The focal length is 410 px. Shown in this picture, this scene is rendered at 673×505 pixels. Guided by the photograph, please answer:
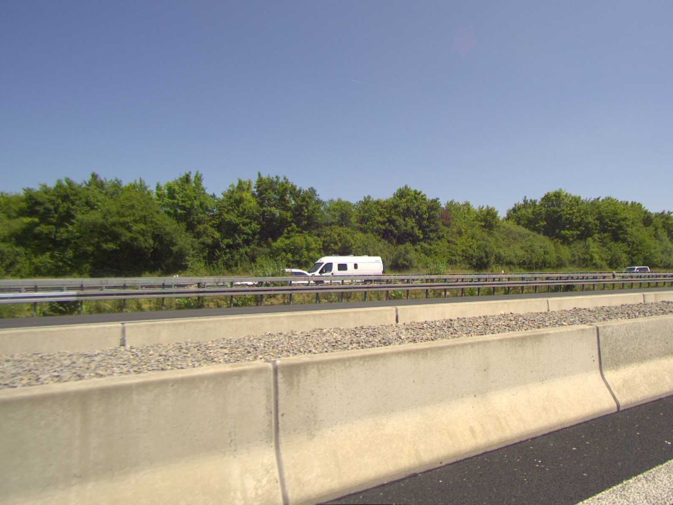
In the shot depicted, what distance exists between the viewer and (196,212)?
49.2m

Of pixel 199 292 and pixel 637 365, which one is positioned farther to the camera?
pixel 199 292

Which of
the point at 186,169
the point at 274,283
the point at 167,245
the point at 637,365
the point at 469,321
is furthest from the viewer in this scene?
the point at 186,169

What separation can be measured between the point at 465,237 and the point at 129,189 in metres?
43.2

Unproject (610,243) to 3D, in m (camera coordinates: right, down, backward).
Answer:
(47.55, -1.60, -68.93)

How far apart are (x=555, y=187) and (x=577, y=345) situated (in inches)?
2997

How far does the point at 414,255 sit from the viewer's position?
56282mm

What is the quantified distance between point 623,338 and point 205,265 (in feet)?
154

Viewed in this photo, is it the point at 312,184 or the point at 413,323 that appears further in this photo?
the point at 312,184

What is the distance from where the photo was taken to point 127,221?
44.0m

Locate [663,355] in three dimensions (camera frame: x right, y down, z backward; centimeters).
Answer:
(401, 121, -481)

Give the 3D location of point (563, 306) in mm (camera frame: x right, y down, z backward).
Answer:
(4254, 977, -7496)

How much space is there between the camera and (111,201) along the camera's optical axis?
46.5 meters

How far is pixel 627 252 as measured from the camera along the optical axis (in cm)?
7102

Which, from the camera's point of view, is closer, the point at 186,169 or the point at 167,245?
the point at 167,245

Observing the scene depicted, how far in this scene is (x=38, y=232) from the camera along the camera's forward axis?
4452cm

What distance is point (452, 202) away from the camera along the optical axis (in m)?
62.5

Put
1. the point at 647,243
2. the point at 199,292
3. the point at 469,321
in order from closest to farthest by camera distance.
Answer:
the point at 469,321
the point at 199,292
the point at 647,243

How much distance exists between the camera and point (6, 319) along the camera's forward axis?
503 inches

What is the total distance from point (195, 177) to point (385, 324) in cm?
5068

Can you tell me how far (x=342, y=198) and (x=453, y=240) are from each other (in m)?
17.3

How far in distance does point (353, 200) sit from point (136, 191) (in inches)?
1050

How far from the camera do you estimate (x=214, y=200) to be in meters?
50.9
